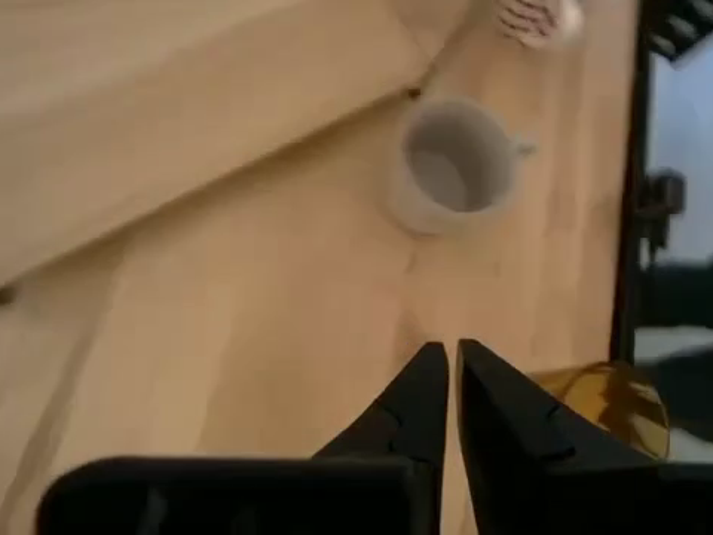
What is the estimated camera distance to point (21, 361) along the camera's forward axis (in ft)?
1.211

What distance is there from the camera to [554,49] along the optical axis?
1.820 ft

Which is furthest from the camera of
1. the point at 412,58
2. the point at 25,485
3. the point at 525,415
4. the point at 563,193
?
the point at 563,193

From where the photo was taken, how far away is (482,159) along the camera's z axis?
417 mm

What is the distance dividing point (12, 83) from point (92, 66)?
0.053 m

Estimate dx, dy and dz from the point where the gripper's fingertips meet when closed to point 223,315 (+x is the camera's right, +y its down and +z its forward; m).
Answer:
(-0.129, 0.020, 0.299)

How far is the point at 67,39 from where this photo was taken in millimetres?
381

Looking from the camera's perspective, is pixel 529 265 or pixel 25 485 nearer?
pixel 25 485

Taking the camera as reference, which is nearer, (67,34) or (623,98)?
(67,34)

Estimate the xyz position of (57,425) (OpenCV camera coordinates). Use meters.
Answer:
(-0.216, 0.115, 0.366)

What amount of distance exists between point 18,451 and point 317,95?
0.351m

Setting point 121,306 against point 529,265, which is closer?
point 121,306

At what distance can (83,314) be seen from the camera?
38.4 centimetres

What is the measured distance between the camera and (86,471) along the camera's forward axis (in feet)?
0.122

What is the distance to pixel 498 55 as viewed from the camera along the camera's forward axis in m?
0.531

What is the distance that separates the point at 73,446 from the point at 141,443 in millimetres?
45

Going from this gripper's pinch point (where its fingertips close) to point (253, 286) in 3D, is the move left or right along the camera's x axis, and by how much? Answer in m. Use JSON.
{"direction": "left", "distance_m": 0.107}

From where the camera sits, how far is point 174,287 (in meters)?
0.403

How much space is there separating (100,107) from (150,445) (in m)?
0.256

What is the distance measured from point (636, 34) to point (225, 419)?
661 millimetres

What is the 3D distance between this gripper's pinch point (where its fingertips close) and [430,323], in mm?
345

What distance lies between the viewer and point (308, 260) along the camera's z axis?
43.3 centimetres

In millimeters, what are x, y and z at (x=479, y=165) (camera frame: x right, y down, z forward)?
(110, -91, 422)

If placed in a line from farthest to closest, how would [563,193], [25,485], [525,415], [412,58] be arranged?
1. [563,193]
2. [412,58]
3. [25,485]
4. [525,415]

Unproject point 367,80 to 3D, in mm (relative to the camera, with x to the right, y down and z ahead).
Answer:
(11, -168, 437)

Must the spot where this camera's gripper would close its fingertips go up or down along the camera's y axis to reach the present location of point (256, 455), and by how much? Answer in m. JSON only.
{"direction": "down", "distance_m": 0.130}

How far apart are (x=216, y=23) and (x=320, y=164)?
14.2 cm
